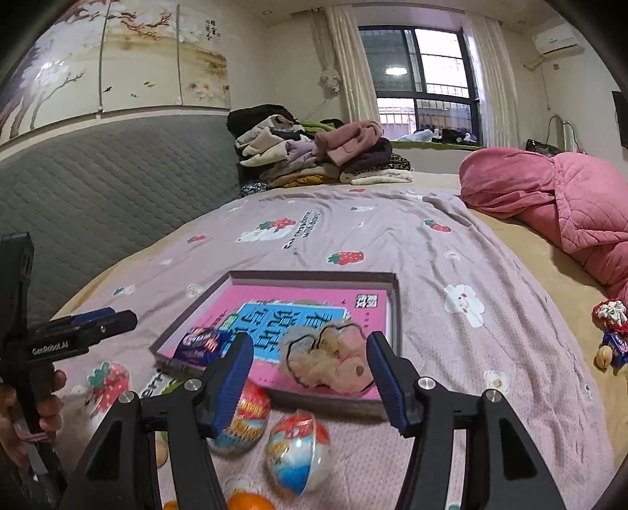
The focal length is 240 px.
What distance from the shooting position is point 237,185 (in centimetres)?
134.7

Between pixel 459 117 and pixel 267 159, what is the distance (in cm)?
301.6

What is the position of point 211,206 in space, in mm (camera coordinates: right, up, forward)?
(-524, 360, 1154)

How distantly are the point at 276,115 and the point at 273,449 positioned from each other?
1.574 metres

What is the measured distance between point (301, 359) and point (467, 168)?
864 mm

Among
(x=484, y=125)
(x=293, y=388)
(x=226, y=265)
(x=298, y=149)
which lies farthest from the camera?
(x=484, y=125)

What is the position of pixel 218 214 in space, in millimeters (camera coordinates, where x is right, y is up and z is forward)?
(-378, 245, 907)

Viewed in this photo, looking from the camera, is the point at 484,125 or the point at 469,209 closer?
the point at 469,209

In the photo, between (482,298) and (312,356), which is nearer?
(312,356)

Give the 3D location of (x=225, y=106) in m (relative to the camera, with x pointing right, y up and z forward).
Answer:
(-0.683, 1.337, 1.479)

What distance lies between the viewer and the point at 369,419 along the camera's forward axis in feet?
0.617

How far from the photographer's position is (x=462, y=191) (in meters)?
0.711

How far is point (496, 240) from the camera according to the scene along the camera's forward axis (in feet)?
1.413

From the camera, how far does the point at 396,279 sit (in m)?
0.342

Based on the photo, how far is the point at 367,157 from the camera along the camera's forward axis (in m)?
1.095

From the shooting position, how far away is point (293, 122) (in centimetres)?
133.2

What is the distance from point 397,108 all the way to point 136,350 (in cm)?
364.7

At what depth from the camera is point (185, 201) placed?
0.984 meters

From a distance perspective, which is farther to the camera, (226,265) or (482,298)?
(226,265)

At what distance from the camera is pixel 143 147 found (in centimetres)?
73.3

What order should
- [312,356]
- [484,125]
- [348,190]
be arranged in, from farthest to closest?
[484,125] > [348,190] > [312,356]

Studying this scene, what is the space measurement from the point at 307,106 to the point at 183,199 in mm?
2179

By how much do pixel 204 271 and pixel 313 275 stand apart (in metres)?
0.262
